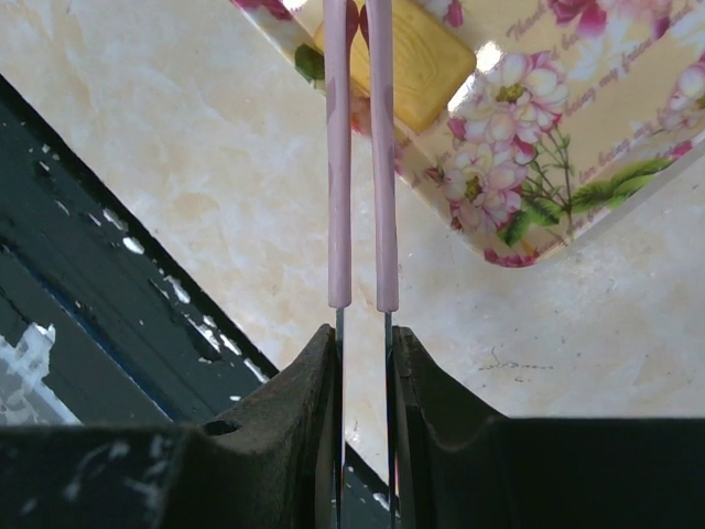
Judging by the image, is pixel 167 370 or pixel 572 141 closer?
pixel 572 141

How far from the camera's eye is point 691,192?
170 mm

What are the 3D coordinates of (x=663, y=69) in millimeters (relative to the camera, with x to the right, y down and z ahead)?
(109, -68, 159)

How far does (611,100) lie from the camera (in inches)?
6.56

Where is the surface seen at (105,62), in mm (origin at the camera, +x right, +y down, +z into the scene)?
(-114, -93, 226)

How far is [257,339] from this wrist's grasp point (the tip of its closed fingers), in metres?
0.111

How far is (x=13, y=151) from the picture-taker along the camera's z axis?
25.3 cm

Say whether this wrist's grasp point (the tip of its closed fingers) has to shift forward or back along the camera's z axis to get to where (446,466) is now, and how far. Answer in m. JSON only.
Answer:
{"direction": "back", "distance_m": 0.103}

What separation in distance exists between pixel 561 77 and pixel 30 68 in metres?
0.243

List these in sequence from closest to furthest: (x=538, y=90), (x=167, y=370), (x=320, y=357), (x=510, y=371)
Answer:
(x=320, y=357)
(x=538, y=90)
(x=510, y=371)
(x=167, y=370)

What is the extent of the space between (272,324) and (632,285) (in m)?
0.164

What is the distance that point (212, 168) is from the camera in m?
0.225

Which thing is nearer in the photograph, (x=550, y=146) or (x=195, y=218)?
(x=550, y=146)

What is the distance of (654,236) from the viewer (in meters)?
0.178

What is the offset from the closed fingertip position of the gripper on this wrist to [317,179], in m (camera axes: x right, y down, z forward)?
(-0.021, -0.059, 0.063)

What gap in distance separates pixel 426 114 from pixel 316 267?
0.283 feet

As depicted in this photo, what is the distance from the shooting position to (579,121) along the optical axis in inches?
6.76

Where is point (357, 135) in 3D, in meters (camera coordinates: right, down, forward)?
(0.002, -0.055, 0.202)

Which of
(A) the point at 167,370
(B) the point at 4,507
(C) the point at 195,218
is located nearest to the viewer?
(B) the point at 4,507

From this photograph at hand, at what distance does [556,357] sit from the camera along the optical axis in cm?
20.3

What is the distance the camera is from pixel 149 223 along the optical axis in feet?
0.801

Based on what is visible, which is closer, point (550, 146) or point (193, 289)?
point (550, 146)

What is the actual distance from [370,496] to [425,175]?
0.561 ft

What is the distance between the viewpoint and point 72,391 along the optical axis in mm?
282

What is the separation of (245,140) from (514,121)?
0.116 m

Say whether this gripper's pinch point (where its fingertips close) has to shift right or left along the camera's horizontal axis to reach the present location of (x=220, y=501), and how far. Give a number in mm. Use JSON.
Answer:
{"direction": "left", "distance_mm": 18}

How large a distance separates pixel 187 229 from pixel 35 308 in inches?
4.26
